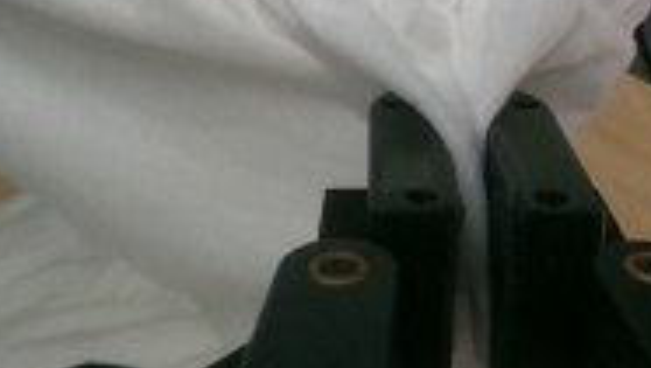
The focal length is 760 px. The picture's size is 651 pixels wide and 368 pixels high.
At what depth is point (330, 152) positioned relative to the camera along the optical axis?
5.25 inches

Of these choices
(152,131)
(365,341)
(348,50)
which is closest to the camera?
(365,341)

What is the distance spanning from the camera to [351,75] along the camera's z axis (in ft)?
0.38

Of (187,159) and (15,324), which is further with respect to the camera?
(15,324)

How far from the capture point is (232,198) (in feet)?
0.48

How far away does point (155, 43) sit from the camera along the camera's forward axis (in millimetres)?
123

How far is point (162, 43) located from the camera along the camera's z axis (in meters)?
0.12

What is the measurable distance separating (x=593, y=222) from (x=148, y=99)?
91 millimetres

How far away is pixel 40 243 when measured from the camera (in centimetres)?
38.2

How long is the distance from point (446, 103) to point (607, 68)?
46 mm

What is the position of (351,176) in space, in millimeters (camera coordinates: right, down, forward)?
(5, -1, 134)

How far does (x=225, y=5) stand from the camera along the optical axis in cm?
11.8

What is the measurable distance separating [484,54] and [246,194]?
0.06 metres

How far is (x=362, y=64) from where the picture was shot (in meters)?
0.11

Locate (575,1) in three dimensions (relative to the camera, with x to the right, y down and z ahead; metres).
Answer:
(0.037, -0.027, 0.109)

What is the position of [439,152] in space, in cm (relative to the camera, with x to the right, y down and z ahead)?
(1.4, -0.4, 9.1)

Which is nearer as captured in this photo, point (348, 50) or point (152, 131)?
point (348, 50)

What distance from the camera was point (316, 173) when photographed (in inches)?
5.38

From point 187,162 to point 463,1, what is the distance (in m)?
0.06

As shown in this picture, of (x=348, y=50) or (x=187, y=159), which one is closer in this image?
(x=348, y=50)

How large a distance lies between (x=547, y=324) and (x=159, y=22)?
7.5 cm

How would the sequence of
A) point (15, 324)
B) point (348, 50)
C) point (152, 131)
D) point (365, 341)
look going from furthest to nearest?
point (15, 324)
point (152, 131)
point (348, 50)
point (365, 341)
